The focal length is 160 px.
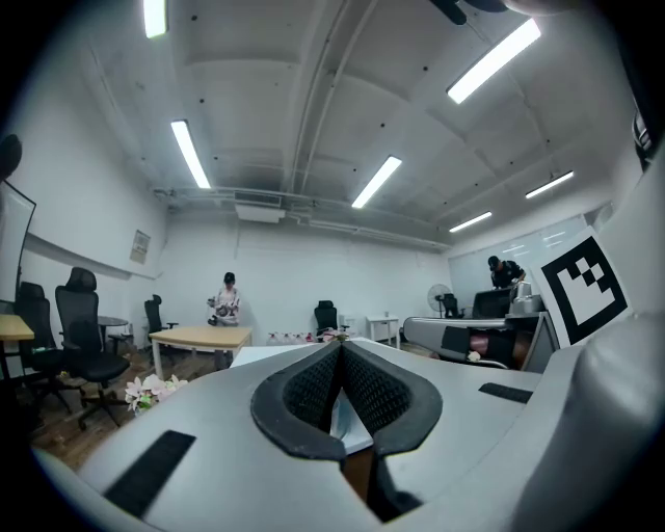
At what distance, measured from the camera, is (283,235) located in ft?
11.474

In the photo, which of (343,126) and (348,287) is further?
(348,287)

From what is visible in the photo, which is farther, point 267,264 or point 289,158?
point 267,264

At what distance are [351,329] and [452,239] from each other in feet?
15.604

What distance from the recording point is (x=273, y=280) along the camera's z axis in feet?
10.571

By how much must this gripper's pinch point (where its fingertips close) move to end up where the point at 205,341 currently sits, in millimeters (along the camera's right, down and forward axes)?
(-1236, 667, 1038)

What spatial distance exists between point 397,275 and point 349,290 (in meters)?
1.540

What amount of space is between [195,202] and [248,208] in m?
1.783

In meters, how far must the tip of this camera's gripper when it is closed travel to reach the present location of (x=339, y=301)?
3.544

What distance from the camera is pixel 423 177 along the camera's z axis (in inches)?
117.12

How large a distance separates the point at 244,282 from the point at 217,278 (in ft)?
1.957

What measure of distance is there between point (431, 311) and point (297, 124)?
5612mm

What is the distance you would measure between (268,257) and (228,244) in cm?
96.5

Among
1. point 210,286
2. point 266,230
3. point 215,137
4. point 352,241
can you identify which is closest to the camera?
point 215,137

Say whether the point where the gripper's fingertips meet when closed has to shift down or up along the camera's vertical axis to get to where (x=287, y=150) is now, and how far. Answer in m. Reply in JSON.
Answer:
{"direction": "up", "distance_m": 1.860}

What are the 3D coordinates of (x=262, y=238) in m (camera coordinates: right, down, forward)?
(-1.643, -0.611, 3.333)

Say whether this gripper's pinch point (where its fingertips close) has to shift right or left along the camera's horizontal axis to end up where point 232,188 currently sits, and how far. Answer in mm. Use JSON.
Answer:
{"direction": "left", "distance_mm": 1772}

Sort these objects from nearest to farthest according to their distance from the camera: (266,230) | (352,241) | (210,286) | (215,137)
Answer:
(215,137)
(210,286)
(266,230)
(352,241)

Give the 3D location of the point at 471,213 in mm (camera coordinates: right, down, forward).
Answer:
(4528, -1733, 4118)

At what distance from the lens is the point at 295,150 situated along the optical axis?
2.105 meters

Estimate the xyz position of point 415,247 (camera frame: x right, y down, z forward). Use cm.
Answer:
(258.5, -57.1, 473.8)

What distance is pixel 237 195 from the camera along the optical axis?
2524 millimetres

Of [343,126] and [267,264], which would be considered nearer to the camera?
[343,126]

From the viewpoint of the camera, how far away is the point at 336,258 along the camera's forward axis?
3781mm

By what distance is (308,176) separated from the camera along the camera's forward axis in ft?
9.587

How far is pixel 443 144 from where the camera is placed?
6.879 ft

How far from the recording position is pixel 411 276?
4416 millimetres
